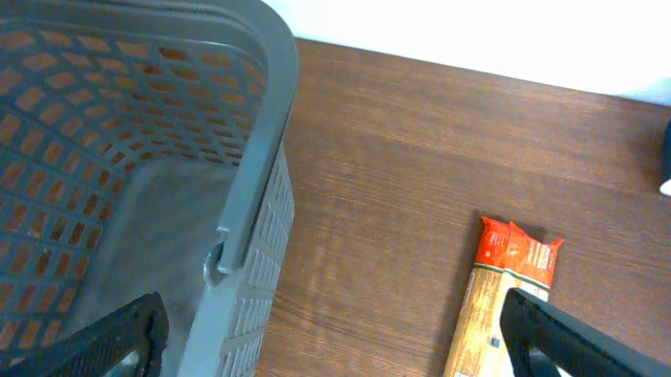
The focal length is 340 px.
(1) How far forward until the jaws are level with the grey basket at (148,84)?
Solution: That'd be 256 mm.
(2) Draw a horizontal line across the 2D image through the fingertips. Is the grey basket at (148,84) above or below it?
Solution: In the 2D image, the grey basket at (148,84) is above the fingertips.
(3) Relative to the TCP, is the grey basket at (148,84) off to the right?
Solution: No
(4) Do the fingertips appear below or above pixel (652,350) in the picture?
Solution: The fingertips appear above pixel (652,350) in the picture.
